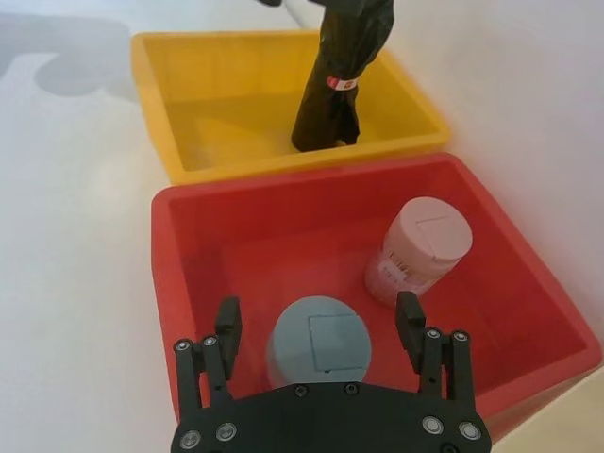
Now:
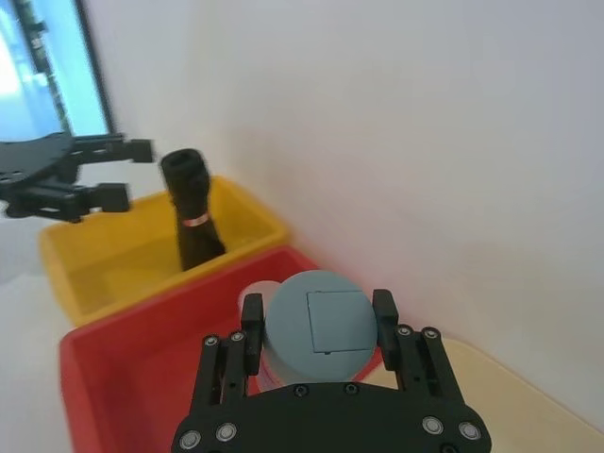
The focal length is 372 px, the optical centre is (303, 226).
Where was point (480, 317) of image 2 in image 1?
out of view
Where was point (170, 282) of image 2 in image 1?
[299, 159]
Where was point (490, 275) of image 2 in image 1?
out of view
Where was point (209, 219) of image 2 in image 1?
[355, 87]
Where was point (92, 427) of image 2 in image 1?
[188, 334]
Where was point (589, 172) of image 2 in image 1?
out of view
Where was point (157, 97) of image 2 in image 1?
out of view
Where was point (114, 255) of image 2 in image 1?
[211, 98]
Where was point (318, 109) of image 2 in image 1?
out of view
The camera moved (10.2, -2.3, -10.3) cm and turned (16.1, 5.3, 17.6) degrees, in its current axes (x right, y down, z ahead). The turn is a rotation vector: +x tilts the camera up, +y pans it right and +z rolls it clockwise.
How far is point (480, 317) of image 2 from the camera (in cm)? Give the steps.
Match in image 1: out of view, so can't triangulate
Estimated depth: about 31.1 cm
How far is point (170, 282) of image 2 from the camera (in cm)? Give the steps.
Match in image 1: (299, 159)
Lens distortion: small
Without the rotation = (299, 159) rotated by (-16.1, -5.3, -17.6) degrees = (261, 272)
Parallax in x = 261 - 170 = 91 px
Pixels from centre = 261 - 303 = -42 px
Depth = (focal length * move right - pixels from centre * move ahead) / parallax = (372 * 10.2 - (-42) * (-10.3)) / 91 = (3794.4 - 432.6) / 91 = 3361.8 / 91 = 36.9 cm
